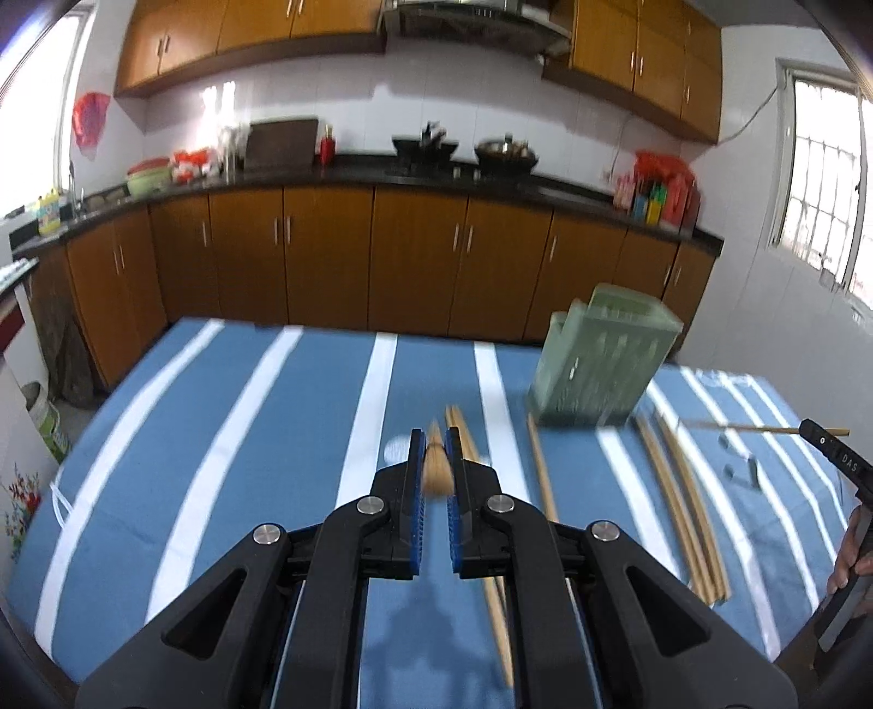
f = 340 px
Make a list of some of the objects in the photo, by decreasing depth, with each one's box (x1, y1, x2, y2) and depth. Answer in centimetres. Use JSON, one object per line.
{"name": "red bottle", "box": [319, 125, 336, 166], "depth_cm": 146.1}
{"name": "red plastic bag", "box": [635, 151, 696, 186], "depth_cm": 145.2}
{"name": "green plastic basket", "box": [529, 284, 683, 426], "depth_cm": 28.8}

